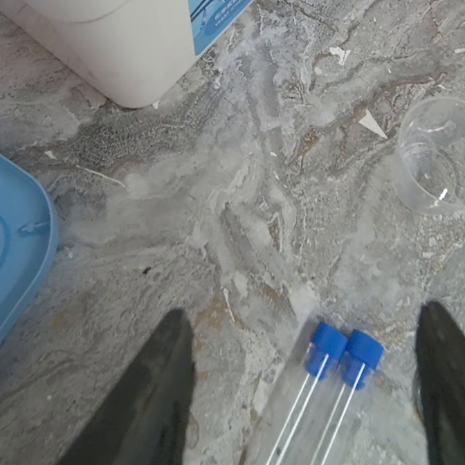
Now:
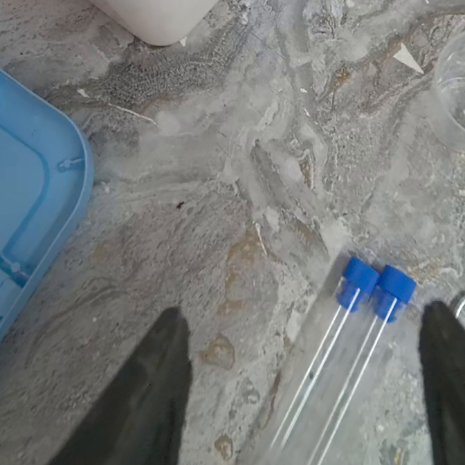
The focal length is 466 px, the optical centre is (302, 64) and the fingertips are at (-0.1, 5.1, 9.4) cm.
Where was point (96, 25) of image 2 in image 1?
[68, 86]
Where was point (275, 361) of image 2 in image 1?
[241, 437]
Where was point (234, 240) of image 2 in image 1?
[201, 307]
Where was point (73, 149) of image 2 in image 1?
[37, 213]
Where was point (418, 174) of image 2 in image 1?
[383, 236]
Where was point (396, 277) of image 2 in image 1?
[364, 341]
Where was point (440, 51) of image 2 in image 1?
[402, 117]
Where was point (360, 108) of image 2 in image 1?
[327, 171]
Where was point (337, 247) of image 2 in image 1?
[305, 312]
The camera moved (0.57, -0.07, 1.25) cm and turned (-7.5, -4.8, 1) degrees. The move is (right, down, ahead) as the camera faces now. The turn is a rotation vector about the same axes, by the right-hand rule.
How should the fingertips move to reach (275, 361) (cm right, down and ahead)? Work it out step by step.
Same point in image 1: (241, 437)
Lens distortion: small, but non-square pixels can throw off triangulation
Estimated depth ≈ 21.3 cm
Right of the camera ≈ -1.2 cm
Down from the camera ≈ 12.7 cm
Offset = (right, down, depth) - fingertips = (-1.2, 12.7, 21.3) - (-0.1, 5.1, 9.4) = (-1.1, 7.6, 11.9) cm
If I closed now, would that point be between the fingertips? no
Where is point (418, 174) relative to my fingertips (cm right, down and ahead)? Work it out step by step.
Same point in image 1: (383, 236)
Lens distortion: small
With the camera's turn undone = (383, 236) rotated by (7.5, 4.8, -1) degrees = (422, 170)
Parallax in x = 422 - 418 = 4 px, too small to triangulate
Estimated depth ≈ 24.2 cm
Right of the camera ≈ 6.0 cm
Down from the camera ≈ 5.3 cm
Offset = (right, down, depth) - fingertips = (6.0, 5.3, 24.2) - (-0.1, 5.1, 9.4) = (6.1, 0.2, 14.8) cm
If I closed now, would that point be between the fingertips? no
